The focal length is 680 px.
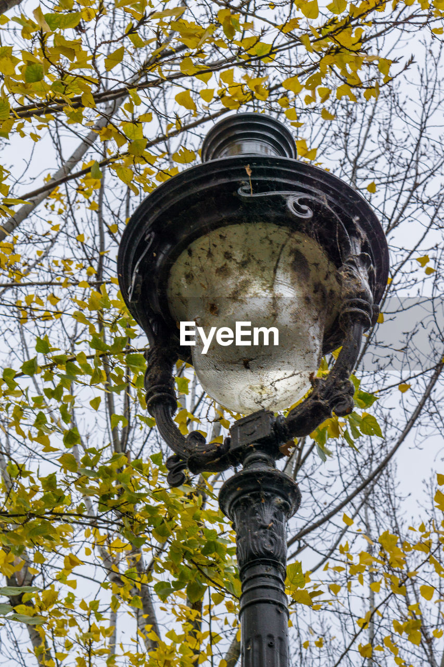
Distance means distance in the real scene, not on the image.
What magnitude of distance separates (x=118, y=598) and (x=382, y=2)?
4.08 meters

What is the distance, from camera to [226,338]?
83.7 inches

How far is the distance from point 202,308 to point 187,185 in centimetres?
42

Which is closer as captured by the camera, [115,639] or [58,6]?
[58,6]

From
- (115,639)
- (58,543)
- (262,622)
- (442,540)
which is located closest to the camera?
(262,622)

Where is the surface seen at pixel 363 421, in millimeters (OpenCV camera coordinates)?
(598, 372, 2885)

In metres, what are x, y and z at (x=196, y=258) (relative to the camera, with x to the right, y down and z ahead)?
(-0.09, -0.25, 2.29)

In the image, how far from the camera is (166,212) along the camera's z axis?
234 cm

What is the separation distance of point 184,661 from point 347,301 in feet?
8.79

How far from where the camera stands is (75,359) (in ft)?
13.3

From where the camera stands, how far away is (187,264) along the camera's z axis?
2309mm

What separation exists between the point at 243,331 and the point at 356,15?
2.19 metres

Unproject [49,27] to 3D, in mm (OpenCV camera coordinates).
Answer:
(-688, -1217, 2719)

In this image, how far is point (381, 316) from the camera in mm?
4852

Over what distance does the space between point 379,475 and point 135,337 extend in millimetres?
3457

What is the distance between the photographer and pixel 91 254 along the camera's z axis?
7.25 metres

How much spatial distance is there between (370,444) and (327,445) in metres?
0.68

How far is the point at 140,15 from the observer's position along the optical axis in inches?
125

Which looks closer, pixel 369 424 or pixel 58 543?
pixel 369 424

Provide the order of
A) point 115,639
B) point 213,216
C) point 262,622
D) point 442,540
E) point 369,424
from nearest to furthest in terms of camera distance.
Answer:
point 262,622 → point 213,216 → point 369,424 → point 442,540 → point 115,639

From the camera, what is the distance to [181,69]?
9.80ft

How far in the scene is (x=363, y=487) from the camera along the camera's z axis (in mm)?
5109

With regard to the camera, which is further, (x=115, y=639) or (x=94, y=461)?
(x=115, y=639)
